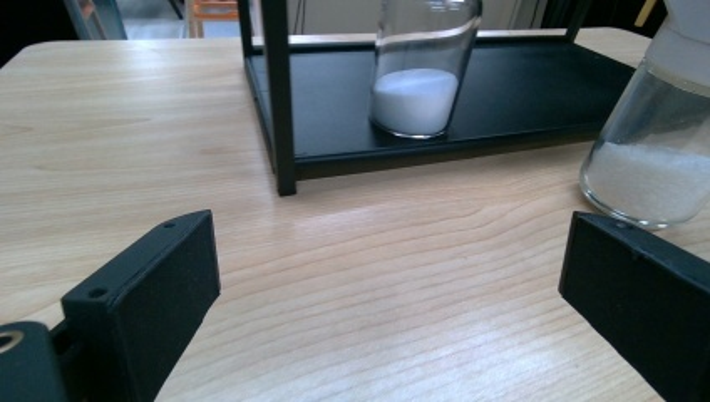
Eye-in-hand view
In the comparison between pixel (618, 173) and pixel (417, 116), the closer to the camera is pixel (618, 173).
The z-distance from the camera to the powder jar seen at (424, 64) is 21.0 centimetres.
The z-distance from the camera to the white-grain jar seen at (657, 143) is 17.2 centimetres.
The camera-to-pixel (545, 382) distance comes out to 13.3 centimetres.
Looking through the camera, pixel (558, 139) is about 27.2 centimetres away.
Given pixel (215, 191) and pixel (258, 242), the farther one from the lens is pixel (215, 191).
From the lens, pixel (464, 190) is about 21.9 centimetres away.
